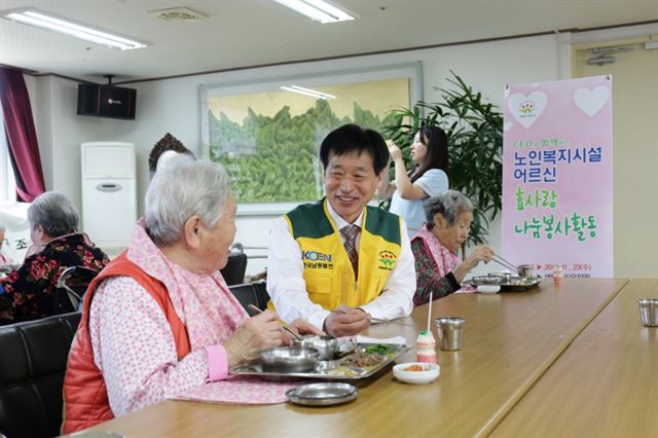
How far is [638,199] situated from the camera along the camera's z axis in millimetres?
6484

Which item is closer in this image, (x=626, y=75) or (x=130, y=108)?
(x=626, y=75)

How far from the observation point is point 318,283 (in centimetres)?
264

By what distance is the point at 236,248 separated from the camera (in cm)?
607

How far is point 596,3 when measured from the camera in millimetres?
5586

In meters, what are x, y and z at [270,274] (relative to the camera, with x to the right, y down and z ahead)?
(-0.20, 0.19, 2.60)

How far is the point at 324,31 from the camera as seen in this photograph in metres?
6.32

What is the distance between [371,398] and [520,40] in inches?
225

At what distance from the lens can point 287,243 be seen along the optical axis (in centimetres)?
263

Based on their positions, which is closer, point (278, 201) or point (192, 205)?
point (192, 205)

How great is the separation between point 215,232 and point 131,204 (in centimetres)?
660

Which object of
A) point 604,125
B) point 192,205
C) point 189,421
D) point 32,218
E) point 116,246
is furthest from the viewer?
point 116,246

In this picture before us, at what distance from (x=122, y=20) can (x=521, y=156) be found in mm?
3172

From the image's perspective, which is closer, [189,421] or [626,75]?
[189,421]

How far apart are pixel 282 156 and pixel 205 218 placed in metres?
5.92

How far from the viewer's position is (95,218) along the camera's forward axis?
26.5 ft

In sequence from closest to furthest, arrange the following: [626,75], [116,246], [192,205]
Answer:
[192,205] → [626,75] → [116,246]

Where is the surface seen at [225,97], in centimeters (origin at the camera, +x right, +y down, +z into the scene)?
(-109, -128, 789)

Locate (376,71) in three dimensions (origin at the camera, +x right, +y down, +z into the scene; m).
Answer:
(0.45, -1.40, 7.14)

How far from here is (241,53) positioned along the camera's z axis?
7145mm

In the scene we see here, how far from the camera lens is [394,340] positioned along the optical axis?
2.07 m

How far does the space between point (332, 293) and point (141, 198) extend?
242 inches

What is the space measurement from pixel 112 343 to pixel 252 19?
4.67 m
